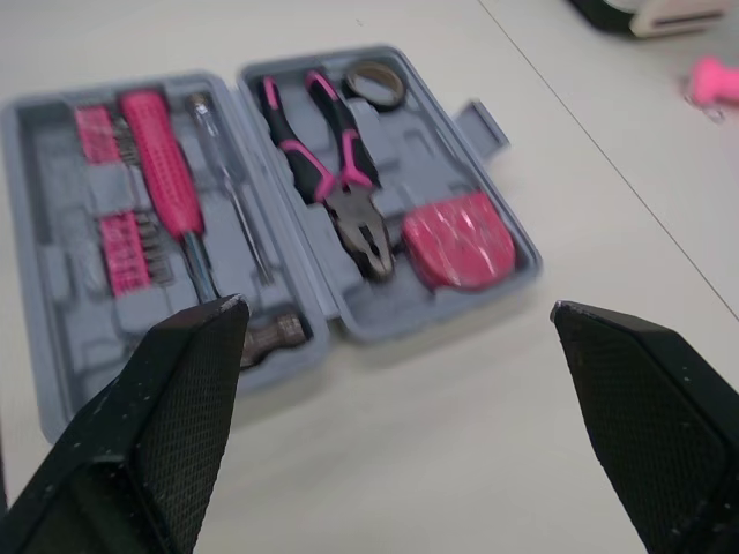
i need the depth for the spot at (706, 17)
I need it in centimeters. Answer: 40.8 centimeters
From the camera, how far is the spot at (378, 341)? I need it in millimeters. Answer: 221 millimeters
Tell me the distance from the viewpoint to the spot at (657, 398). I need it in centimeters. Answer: 6.7 centimeters
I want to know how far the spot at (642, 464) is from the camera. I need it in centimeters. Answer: 7.1 centimeters
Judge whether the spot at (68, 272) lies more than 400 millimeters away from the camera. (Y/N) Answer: N
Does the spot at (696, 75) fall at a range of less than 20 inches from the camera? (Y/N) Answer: Y
